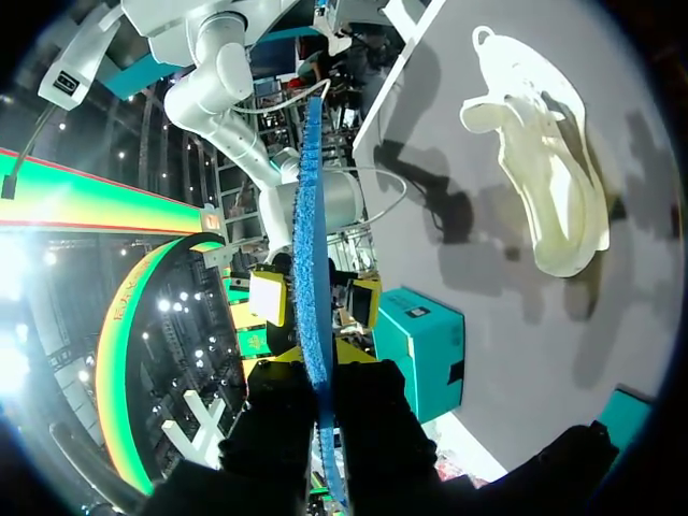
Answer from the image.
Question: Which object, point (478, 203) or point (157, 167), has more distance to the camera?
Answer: point (157, 167)

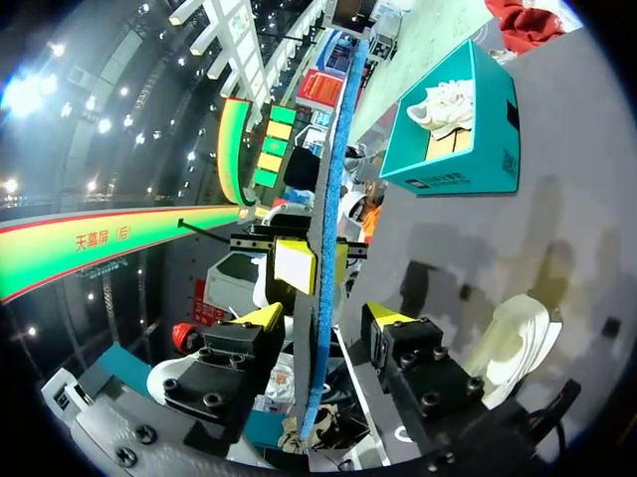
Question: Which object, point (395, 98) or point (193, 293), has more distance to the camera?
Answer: point (193, 293)

